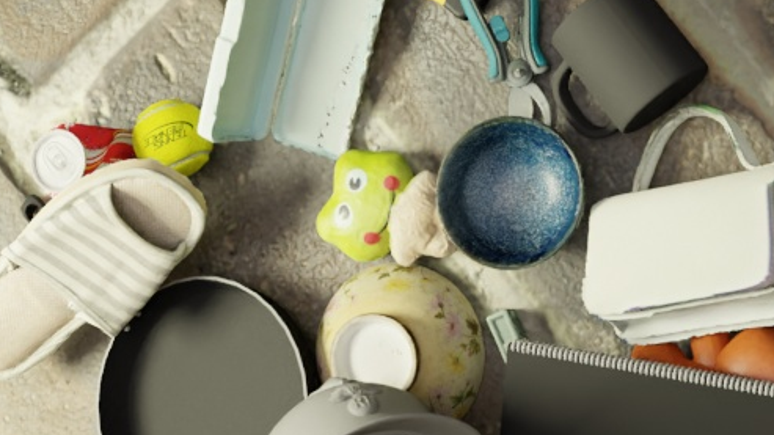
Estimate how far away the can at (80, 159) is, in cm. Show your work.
Edge pixels: (33, 177), (131, 131)
Actual span ≈ 9.0 cm
Span in the image = √((131 - 33)² + (177 - 131)²) = 108 px
Focal length ≈ 1440 px
Distance = focal length · actual span / span in the image = 1440 · 9.0 / 108 = 120.0 cm
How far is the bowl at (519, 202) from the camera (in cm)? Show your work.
Edge pixels: (509, 115), (509, 269)
Actual span ≈ 11.7 cm
Span in the image = 269 - 115 = 154 px
Distance = focal length · actual span / span in the image = 1440 · 11.7 / 154 = 109.4 cm
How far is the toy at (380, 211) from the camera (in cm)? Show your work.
Edge pixels: (316, 231), (445, 232)
Actual span ≈ 10.1 cm
Span in the image = √((445 - 316)² + (232 - 231)²) = 129 px
Distance = focal length · actual span / span in the image = 1440 · 10.1 / 129 = 112.7 cm
